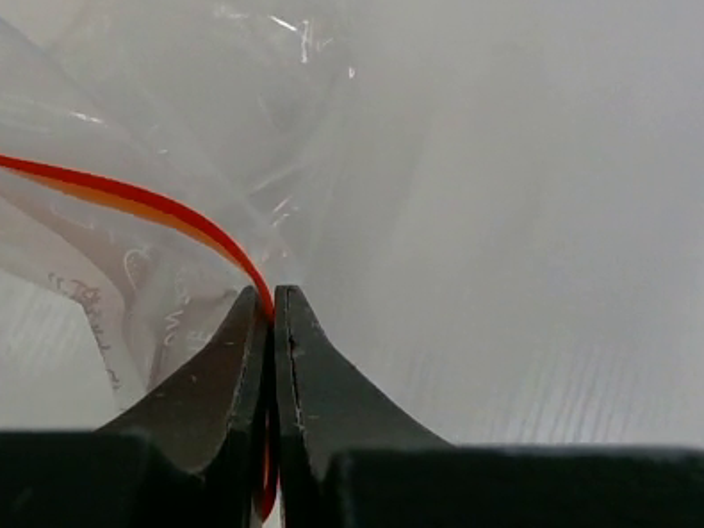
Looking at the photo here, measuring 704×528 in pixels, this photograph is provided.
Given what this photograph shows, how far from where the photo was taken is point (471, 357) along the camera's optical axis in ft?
0.935

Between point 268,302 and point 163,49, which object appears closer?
point 268,302

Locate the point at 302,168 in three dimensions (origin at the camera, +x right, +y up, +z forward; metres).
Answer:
(-0.022, 0.042, 0.301)

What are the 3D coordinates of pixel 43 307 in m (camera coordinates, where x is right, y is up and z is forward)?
(-0.136, -0.019, 0.300)

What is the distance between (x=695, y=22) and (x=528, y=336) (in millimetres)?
153

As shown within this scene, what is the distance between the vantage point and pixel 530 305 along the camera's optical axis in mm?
287

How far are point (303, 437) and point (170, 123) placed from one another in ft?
0.854

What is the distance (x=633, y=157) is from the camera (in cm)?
29.4

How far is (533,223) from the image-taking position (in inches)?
11.49

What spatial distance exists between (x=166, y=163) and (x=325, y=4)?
102mm

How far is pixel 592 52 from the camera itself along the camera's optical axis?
0.991ft

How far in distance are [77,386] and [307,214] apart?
0.122 meters

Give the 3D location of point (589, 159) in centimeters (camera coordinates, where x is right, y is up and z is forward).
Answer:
(9.7, 4.4, 29.5)

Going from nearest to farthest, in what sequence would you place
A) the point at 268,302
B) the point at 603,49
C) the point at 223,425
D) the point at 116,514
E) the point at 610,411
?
1. the point at 116,514
2. the point at 223,425
3. the point at 268,302
4. the point at 610,411
5. the point at 603,49

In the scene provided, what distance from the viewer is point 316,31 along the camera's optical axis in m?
0.307

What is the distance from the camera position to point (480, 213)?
0.963ft

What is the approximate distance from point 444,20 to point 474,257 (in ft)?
0.352

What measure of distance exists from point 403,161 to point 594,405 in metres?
0.122

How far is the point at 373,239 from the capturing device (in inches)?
11.58

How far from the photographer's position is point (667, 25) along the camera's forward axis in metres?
0.302

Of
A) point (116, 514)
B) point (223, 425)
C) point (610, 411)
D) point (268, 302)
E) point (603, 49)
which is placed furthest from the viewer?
point (603, 49)

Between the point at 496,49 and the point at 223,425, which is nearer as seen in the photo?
the point at 223,425
